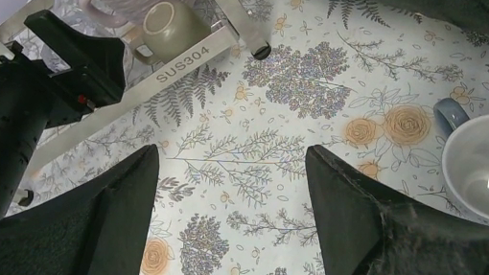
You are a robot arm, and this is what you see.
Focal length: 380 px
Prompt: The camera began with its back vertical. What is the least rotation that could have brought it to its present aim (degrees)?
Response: 59°

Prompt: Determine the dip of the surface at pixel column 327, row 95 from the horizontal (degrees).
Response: 0°

